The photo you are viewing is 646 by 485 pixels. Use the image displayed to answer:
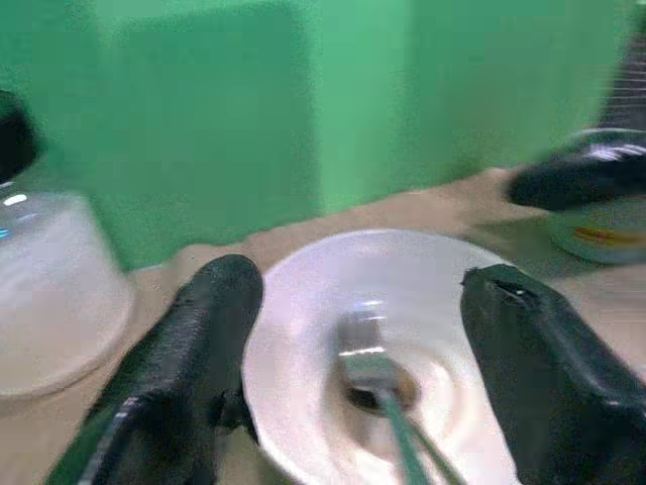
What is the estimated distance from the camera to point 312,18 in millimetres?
283

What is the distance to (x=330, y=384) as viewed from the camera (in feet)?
0.78

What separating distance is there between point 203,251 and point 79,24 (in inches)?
6.86

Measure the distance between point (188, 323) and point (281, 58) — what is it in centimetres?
26.3

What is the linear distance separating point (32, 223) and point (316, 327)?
0.536 ft

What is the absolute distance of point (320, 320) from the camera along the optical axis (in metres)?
0.25

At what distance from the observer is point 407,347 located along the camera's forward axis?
0.836 feet

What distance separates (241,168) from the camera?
0.32 m

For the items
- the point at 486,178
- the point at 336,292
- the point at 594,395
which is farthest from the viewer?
the point at 486,178

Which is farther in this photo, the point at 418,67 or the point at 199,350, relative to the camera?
the point at 418,67

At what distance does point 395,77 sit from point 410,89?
19 millimetres

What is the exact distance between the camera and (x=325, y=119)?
327 mm

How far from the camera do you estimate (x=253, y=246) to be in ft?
1.16

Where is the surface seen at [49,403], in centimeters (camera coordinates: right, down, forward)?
(-16.6, 9.8, 24.7)

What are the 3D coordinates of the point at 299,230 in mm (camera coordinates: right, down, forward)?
(-24, -9, 365)

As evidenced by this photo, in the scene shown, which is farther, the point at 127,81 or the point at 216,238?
the point at 216,238

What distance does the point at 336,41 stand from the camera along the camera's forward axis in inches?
11.70

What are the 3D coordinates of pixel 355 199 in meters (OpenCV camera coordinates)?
(0.027, -0.039, 0.381)

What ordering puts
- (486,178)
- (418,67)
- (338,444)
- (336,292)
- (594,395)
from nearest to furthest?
(594,395), (338,444), (336,292), (418,67), (486,178)

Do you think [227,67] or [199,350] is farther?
[227,67]

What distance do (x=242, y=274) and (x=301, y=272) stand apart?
0.508 feet

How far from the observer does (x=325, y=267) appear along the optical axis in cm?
25.2

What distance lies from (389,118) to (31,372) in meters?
0.30
